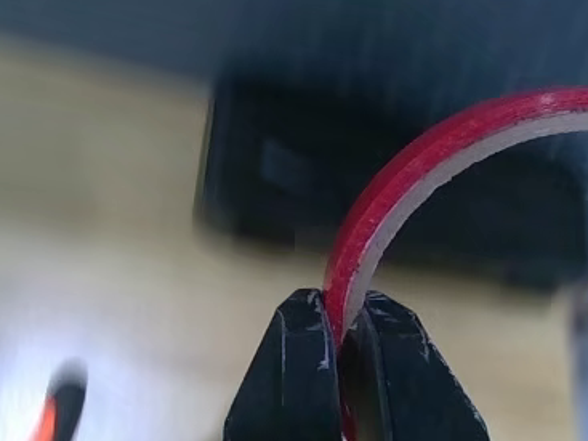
Need depth of point (x=487, y=350) from the camera. Use millimetres. Number only. Answer: 332
Point (x=444, y=292) is how far from the camera? Use millimetres. Number only. Answer: 335
depth check: point (x=402, y=363) vs point (x=98, y=48), which is farther Answer: point (x=98, y=48)
How far does point (x=412, y=440) sit from point (x=402, y=363)? Use millimetres. Number only. Answer: 18
When you look at this photo, can you tell me which of the two, point (x=412, y=440) or point (x=104, y=103), is positioned farther away from the camera that took it? Answer: point (x=104, y=103)
Point (x=189, y=52) is how far from the camera? Use millimetres. Number only. Answer: 298
